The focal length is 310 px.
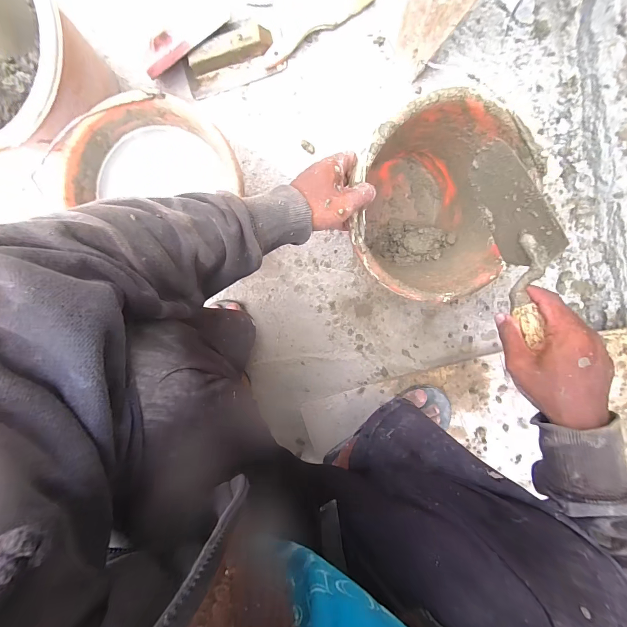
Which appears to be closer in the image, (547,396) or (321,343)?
(547,396)

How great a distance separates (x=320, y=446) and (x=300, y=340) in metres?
0.202

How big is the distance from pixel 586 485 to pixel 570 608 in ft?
0.410

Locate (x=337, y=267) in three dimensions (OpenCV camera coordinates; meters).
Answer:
(0.043, -0.083, 0.559)

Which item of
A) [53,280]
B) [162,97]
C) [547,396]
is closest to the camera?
[53,280]

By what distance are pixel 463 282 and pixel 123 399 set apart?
1.333 feet

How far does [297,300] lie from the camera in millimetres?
566

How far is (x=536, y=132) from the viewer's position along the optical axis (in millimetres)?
500

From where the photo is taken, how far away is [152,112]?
407 millimetres

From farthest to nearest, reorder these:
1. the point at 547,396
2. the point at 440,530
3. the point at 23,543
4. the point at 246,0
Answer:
the point at 246,0, the point at 547,396, the point at 440,530, the point at 23,543

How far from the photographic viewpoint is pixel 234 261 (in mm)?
282

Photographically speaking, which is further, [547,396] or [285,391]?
[285,391]

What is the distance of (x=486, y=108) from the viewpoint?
360mm

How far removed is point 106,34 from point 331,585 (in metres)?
0.789

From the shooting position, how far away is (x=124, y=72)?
1.742 ft

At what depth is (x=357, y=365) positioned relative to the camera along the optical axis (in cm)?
58.5

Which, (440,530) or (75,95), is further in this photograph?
(75,95)

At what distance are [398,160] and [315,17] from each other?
0.250 m

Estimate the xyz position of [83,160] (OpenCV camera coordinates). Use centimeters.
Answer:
(-30.5, -20.4, 41.8)

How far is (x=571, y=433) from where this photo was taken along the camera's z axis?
0.278 metres

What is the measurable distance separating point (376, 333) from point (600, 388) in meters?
0.327

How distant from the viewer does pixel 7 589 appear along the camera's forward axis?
9.0 centimetres

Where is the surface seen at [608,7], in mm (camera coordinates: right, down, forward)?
(406, -421, 432)
